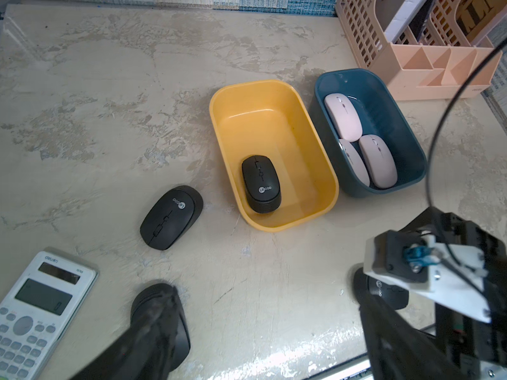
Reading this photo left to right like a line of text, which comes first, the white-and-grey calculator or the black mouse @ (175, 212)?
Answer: the white-and-grey calculator
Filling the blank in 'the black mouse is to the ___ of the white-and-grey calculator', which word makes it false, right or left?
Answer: left
